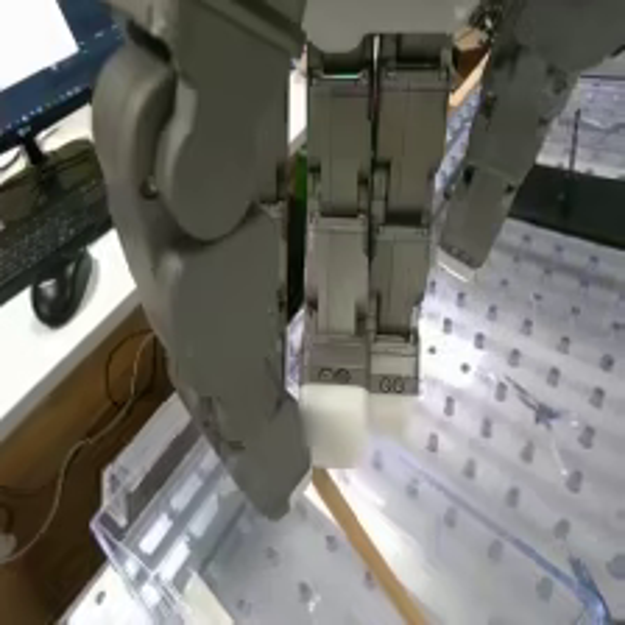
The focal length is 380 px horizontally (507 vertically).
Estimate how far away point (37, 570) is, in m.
1.11
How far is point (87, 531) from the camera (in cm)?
115.2
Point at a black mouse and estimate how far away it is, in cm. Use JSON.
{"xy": [57, 294], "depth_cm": 49.1}
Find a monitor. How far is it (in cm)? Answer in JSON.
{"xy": [54, 54], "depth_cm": 68.3}
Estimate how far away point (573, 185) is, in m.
0.35
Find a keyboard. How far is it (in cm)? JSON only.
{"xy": [73, 219], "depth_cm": 61.8}
